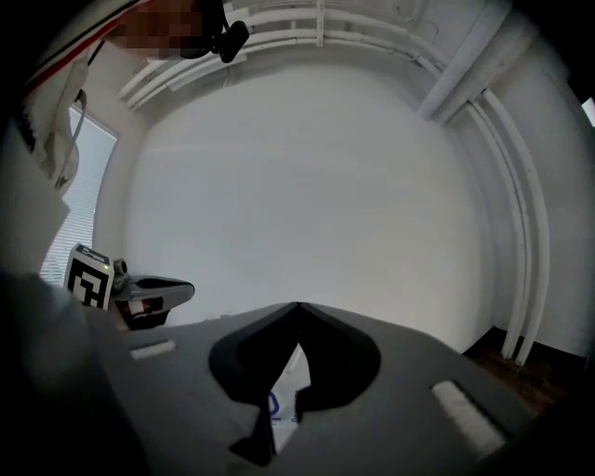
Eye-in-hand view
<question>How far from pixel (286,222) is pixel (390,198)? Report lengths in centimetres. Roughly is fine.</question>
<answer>54</answer>
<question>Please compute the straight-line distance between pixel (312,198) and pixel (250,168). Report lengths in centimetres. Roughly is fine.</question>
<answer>38</answer>
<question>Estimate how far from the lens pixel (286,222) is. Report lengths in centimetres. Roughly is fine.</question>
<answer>65</answer>
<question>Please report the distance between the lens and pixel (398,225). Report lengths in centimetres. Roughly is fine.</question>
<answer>62</answer>
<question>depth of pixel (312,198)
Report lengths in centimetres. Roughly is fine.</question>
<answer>66</answer>
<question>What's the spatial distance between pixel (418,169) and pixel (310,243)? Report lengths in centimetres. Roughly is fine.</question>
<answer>79</answer>
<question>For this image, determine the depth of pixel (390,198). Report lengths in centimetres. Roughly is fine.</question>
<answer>63</answer>
